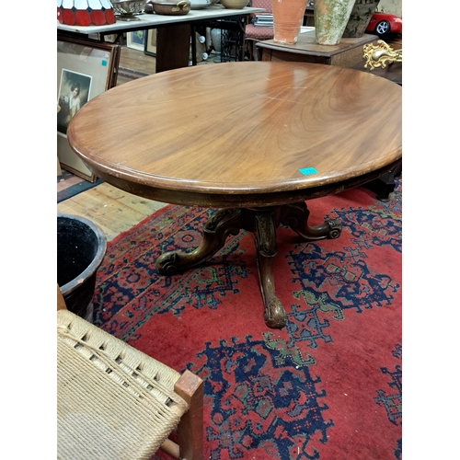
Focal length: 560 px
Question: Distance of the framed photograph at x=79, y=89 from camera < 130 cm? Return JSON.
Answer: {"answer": false}

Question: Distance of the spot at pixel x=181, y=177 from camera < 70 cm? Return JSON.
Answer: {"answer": false}

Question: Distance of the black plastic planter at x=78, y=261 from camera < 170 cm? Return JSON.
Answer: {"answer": false}

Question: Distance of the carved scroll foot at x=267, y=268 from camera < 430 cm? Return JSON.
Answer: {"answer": true}

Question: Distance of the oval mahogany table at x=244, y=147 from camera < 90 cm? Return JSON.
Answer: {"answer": false}

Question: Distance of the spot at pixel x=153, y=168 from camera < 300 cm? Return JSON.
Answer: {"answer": true}

